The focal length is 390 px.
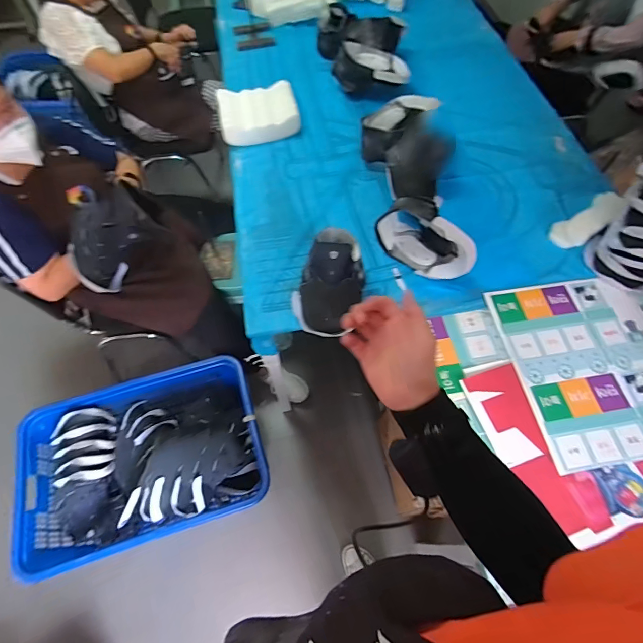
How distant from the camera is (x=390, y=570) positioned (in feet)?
1.806

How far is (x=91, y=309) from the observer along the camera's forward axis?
4.522 ft

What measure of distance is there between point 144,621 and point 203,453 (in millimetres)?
676

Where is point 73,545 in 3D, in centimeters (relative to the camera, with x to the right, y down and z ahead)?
(-80.5, 72.8, 128.3)

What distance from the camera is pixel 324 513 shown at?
1.604 m

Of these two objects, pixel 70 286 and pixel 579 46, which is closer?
pixel 70 286

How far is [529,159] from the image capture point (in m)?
1.379

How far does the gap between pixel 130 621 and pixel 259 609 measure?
1.429ft

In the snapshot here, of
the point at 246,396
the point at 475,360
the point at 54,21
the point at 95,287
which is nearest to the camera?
the point at 475,360

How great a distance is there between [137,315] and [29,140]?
60.8 cm

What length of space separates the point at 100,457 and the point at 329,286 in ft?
3.091

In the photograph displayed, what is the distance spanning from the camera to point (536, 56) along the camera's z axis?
1978 millimetres

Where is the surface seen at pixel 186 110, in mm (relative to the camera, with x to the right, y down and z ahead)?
(-659, -1034, 1932)

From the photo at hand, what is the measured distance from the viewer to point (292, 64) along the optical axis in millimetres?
1662

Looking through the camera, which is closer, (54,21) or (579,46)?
(54,21)

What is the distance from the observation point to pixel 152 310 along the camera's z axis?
56.39 inches

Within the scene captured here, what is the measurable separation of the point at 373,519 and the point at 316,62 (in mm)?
1876

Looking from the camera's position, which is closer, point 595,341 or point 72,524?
point 595,341

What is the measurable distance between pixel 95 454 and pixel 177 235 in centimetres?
77.1

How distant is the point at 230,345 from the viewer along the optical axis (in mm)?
1518

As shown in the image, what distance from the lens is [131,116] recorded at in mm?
1821

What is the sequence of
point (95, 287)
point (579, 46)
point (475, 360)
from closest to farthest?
point (475, 360) → point (95, 287) → point (579, 46)

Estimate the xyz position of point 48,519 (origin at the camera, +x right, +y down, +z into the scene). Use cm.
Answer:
(-86.7, 63.0, 125.5)
